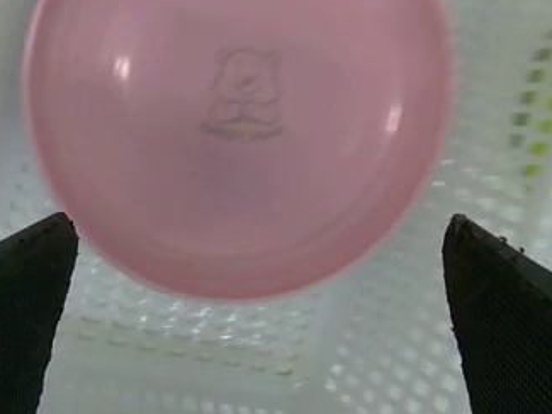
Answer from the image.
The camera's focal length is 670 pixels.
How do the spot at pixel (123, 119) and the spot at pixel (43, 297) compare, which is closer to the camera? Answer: The spot at pixel (43, 297)
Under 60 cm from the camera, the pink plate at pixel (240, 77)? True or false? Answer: True
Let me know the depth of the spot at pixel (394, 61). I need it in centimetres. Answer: Roughly 30.8 cm
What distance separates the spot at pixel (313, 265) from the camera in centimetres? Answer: Roughly 32.1 cm
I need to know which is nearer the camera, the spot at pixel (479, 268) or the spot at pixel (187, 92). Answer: The spot at pixel (479, 268)
